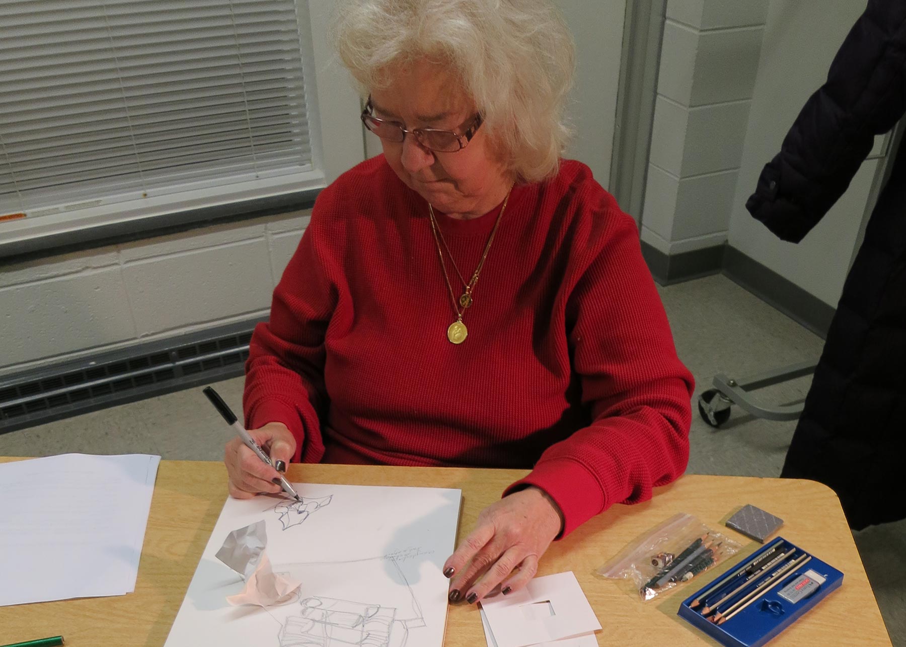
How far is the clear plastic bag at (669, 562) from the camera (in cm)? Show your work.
Opposite edges: (597, 572), (741, 546)
Physical size ≈ 16.9 cm
Size in the image = √((741 - 597)² + (572 - 546)²) = 146 px
Focal length ≈ 780 px
Distance from the camera = focal length × physical size / size in the image = 780 × 16.9 / 146 = 90.3 cm
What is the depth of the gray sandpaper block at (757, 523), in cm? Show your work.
Opposite edges: (733, 513), (774, 533)
Physical size ≈ 5.4 cm
Size in the image = √((774 - 733)² + (533 - 513)²) = 46 px
Distance from the camera = focal length × physical size / size in the image = 780 × 5.4 / 46 = 91.6 cm
